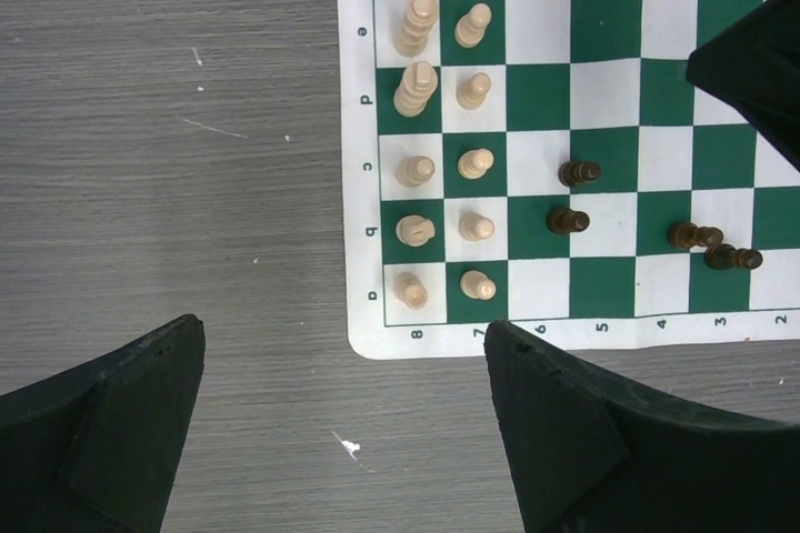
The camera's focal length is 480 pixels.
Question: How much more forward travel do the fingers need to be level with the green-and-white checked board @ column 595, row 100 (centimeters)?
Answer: That'd be 16.6 centimeters.

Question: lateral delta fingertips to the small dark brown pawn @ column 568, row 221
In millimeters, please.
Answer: 121 millimeters to the right, roughly.

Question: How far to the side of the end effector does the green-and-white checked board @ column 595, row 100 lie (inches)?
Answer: Something like 5.6 inches to the right.

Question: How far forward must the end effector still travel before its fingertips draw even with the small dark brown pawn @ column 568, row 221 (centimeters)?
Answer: It's 10.5 centimeters.

